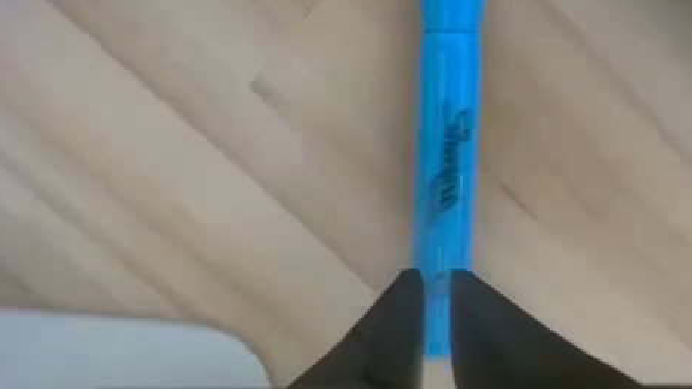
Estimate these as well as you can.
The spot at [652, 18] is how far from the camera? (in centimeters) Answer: roughly 12.2 cm
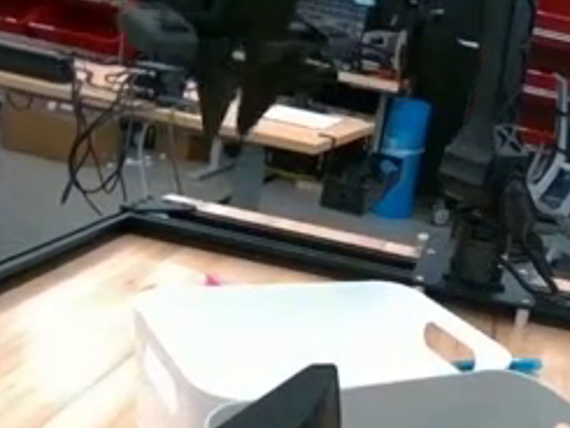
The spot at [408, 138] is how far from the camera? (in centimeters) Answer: roughly 425.8 cm
